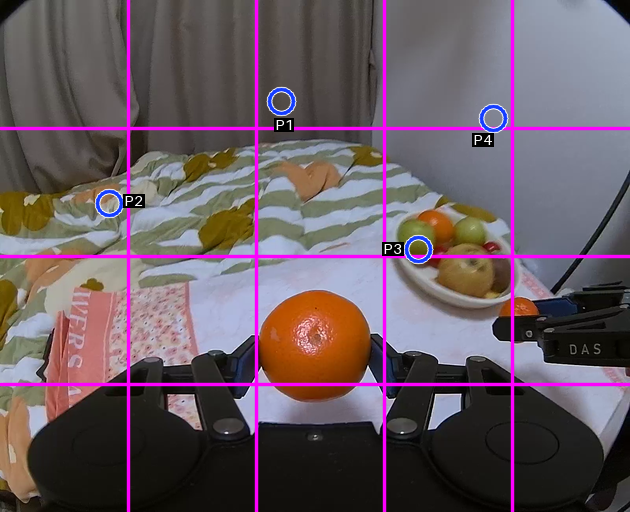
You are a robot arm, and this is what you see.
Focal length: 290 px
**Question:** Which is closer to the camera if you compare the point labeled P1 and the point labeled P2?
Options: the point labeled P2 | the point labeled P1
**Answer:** the point labeled P2

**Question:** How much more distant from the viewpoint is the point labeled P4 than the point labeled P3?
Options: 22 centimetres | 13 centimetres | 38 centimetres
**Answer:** 38 centimetres

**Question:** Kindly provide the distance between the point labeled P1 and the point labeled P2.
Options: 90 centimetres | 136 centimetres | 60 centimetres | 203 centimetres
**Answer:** 90 centimetres

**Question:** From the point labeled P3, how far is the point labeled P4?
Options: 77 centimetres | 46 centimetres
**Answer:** 77 centimetres

